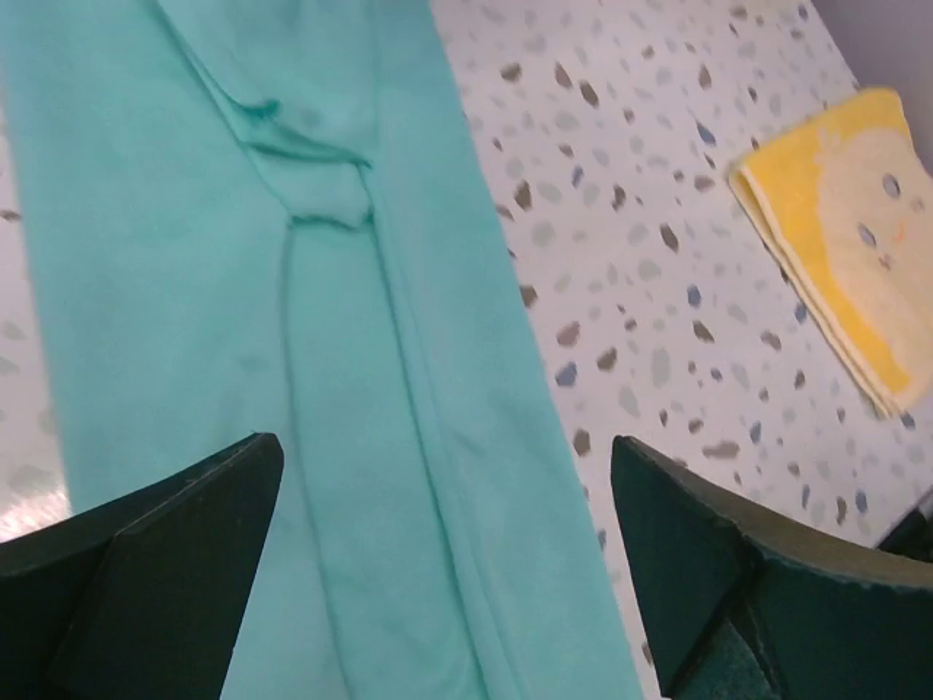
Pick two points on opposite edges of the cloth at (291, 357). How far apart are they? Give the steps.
Physical size ≈ 24.8 cm
Edges: (59, 427), (516, 291)
Size in the image = √((516 − 59)² + (427 − 291)²) = 477 px
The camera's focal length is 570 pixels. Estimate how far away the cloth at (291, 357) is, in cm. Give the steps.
Distance = focal length × physical size / size in the image = 570 × 24.8 / 477 = 29.6 cm
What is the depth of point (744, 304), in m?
0.415
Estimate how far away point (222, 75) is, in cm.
31.5
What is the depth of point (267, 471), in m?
0.138
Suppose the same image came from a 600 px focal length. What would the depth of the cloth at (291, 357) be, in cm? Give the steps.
Distance = focal length × physical size / size in the image = 600 × 24.8 / 477 = 31.2 cm
